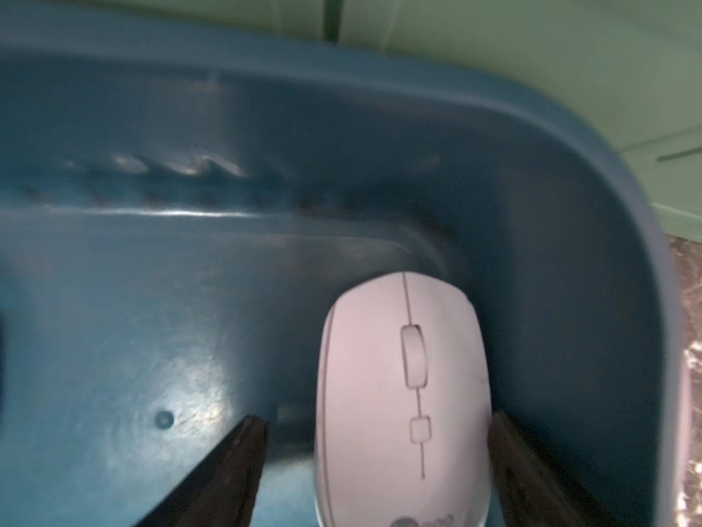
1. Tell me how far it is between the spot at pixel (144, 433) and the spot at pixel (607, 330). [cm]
The distance is about 14.1 centimetres.
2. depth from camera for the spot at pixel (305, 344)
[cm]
Somewhere near 11.1 centimetres.
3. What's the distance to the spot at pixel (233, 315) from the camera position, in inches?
Looks like 4.2 inches.
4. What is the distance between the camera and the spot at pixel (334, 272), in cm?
Somewhere near 11.0 centimetres.
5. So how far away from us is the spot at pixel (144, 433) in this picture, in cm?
Somewhere near 10.6 centimetres.
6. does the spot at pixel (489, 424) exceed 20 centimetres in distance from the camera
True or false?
False
